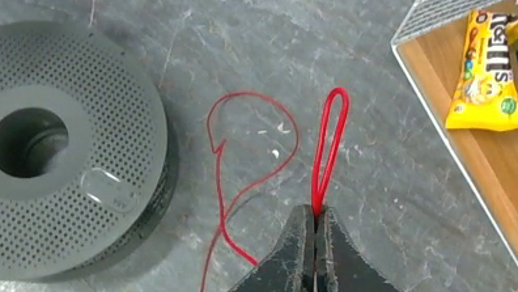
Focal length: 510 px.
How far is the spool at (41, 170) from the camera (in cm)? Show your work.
Real span ~ 19.7 cm
Edges: (41, 22), (41, 278)
Span in the image = 278 - 22 = 256 px
Depth = focal length * real span / span in the image = 510 * 19.7 / 256 = 39.2 cm
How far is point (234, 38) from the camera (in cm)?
49.0
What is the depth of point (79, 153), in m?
0.377
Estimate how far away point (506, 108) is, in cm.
46.1
